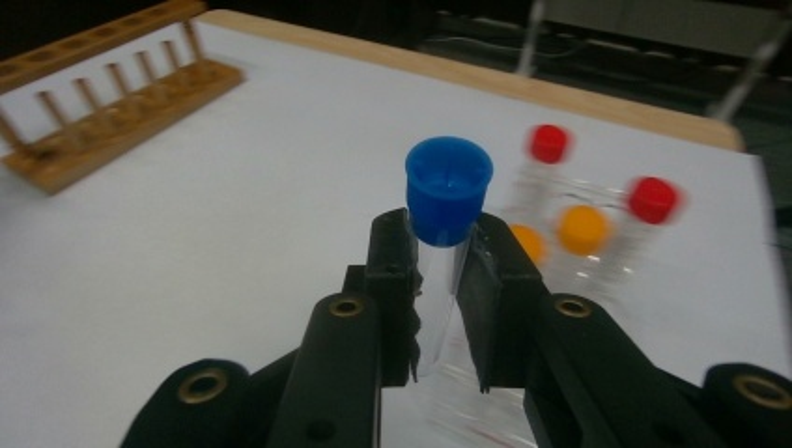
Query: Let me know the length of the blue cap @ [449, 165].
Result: 2.1cm.
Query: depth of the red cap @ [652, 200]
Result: 16.8cm.
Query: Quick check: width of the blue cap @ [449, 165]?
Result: 1.4cm.
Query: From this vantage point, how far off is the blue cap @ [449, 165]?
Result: 7.4cm.
